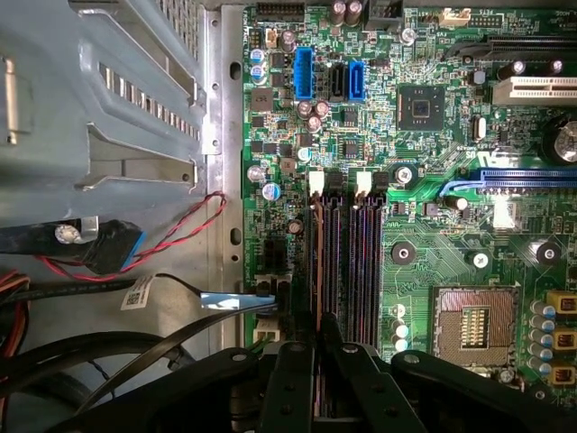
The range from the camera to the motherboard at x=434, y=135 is 6.9 inches.
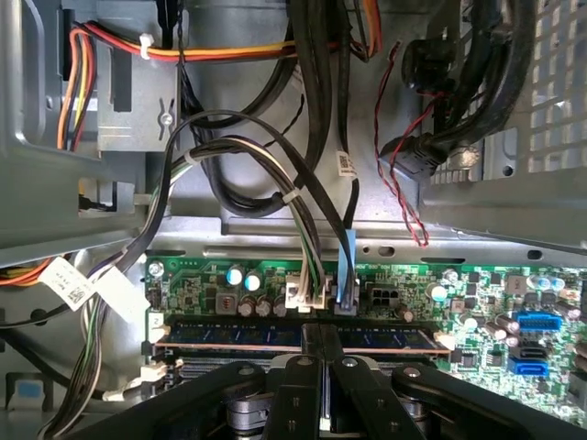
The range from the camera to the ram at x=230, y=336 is 6.9 inches.
